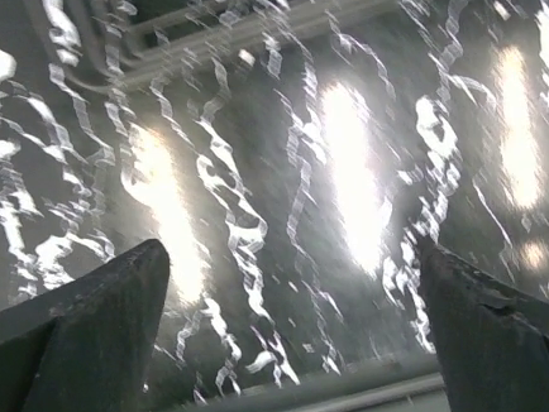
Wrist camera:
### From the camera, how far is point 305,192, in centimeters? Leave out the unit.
36.9

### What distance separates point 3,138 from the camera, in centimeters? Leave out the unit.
34.9

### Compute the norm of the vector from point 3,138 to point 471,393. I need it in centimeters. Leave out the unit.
34.7

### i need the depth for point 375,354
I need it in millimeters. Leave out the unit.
407

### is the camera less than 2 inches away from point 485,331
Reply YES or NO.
NO

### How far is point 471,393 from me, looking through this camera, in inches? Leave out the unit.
4.1

